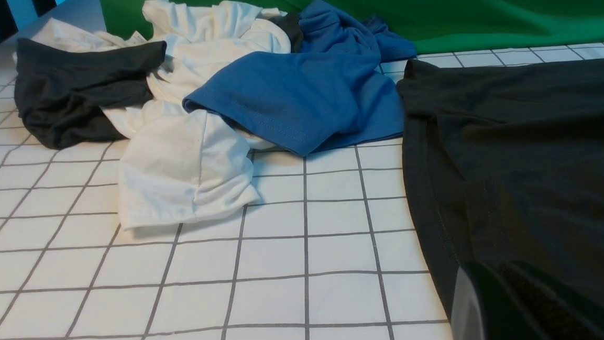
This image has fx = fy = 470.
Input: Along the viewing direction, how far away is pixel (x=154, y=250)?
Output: Looks like 352mm.
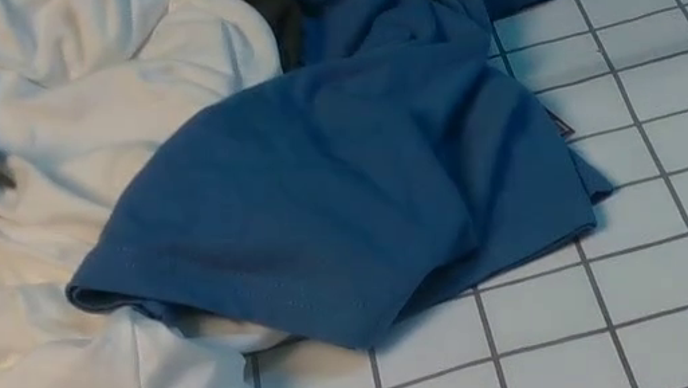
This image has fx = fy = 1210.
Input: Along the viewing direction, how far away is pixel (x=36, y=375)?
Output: Looks like 455mm.
